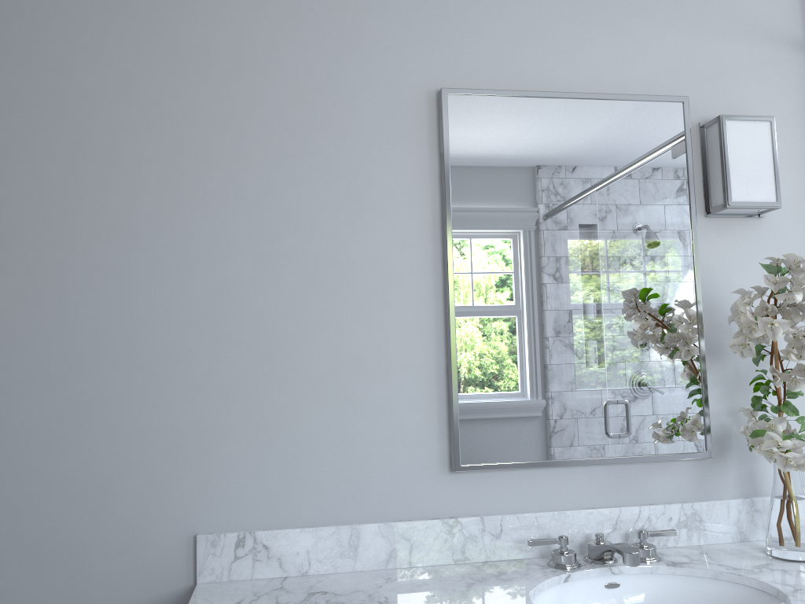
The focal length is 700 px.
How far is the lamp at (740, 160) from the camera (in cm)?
189.8
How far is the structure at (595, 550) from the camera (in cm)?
169.0
